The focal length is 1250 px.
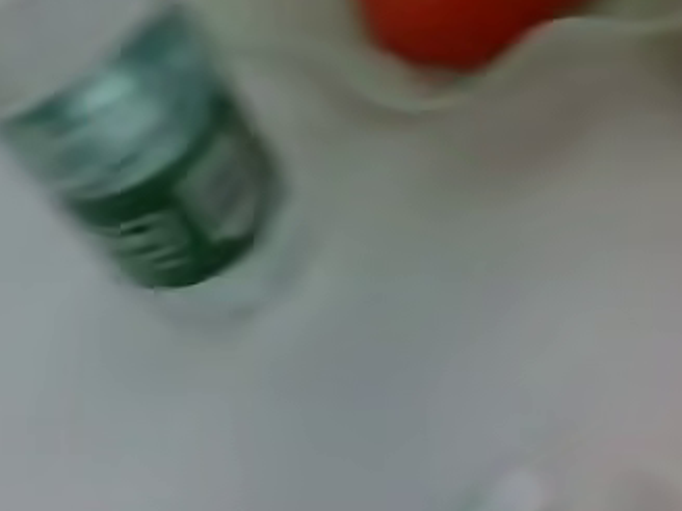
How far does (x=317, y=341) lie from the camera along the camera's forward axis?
374 millimetres

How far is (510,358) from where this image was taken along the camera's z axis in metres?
0.354

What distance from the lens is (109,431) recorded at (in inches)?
14.94

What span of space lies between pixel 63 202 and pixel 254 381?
8.6cm

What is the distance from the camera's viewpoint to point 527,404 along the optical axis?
346 mm

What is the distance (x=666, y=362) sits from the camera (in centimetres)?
34.0

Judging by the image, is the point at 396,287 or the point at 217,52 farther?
the point at 217,52

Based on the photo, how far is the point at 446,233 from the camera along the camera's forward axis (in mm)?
379

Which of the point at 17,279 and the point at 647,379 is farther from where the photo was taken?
the point at 17,279

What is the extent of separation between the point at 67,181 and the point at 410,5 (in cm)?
11.9

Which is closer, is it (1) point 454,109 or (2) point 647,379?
(2) point 647,379

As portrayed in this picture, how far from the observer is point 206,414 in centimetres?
37.3

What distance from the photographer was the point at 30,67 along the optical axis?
290 mm

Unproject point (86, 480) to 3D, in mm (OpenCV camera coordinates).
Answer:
(-76, 68, 374)

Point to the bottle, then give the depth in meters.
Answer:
[111,98], 0.300 meters

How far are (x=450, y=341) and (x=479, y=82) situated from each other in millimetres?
90

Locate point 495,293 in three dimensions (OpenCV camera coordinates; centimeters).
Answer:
(4.4, 1.1, 36.5)

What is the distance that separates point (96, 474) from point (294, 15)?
170 mm
